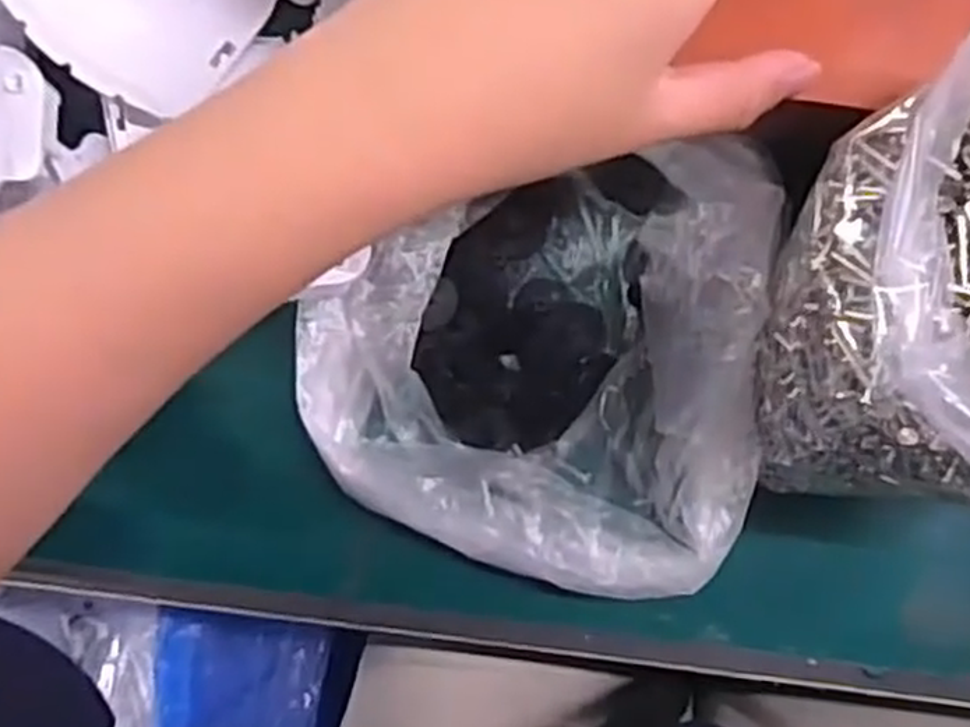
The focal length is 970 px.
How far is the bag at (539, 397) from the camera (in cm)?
31.4
